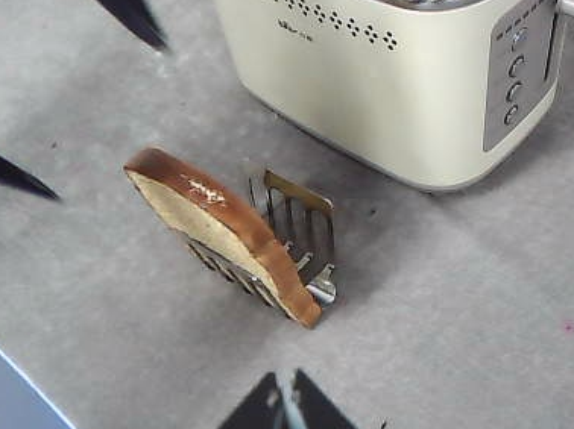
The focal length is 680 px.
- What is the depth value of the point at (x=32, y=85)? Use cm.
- 67.0 cm
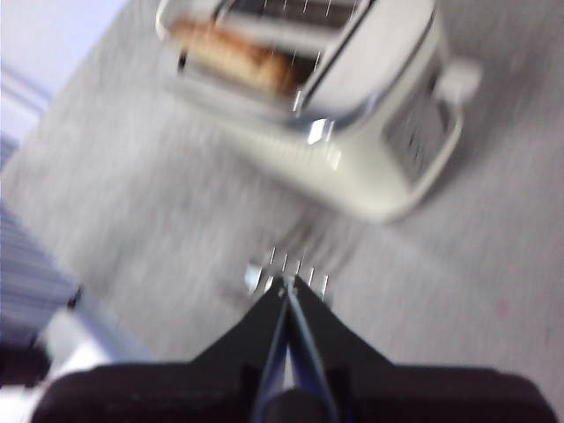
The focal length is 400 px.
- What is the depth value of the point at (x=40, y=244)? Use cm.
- 66.7 cm
